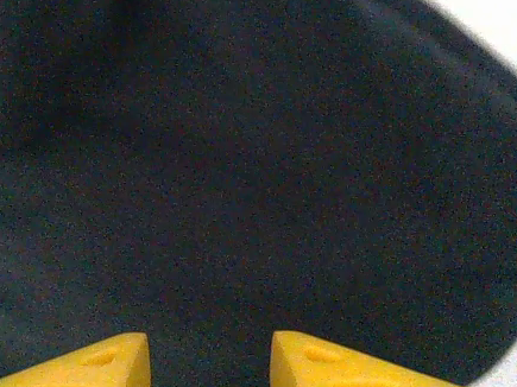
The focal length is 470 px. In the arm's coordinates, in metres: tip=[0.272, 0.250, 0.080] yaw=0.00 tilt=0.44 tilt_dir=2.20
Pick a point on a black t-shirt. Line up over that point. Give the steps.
Black t-shirt: at (157, 114)
Where the gripper would land: (258, 267)
Gap right in the image ≈ -0.033 m
Gap up in the image ≈ 0.050 m
Image right, in the arm's axes = (cos(yaw), sin(yaw)) = (cos(0.00), sin(0.00)) = (1.000, 0.000)
Image up, in the arm's axes = (-sin(yaw), cos(yaw)) = (0.000, 1.000)
Move = gap right × image right + gap up × image up = -0.033 × (1.000, 0.000) + 0.050 × (0.000, 1.000) = (-0.033, 0.050) m
New position = tip + move = (0.272, 0.250) + (-0.033, 0.050) = (0.239, 0.300) m
Distance to move = √((-0.033)² + 0.050²) = 0.060 m
Lined up before moving (within 0.02 m)? 0.060 ≥ 0.02, so no
